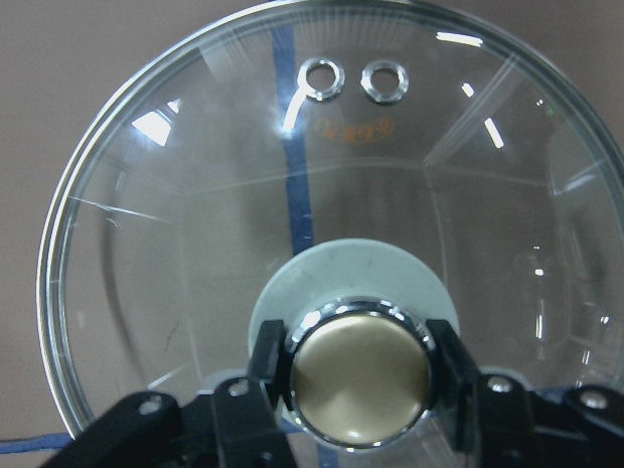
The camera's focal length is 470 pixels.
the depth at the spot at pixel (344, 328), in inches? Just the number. 5.0
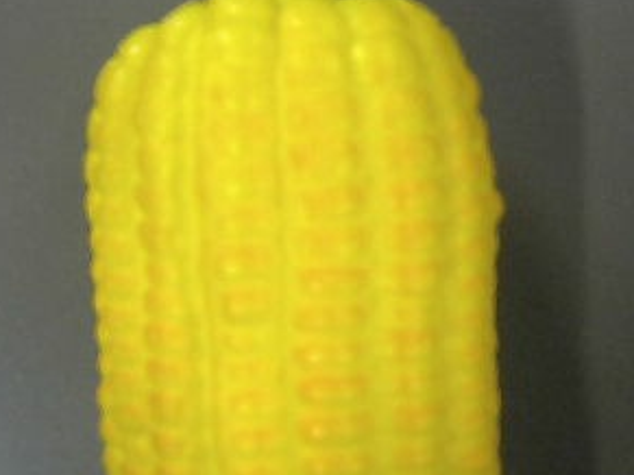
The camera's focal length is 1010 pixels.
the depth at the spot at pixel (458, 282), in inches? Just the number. 4.7
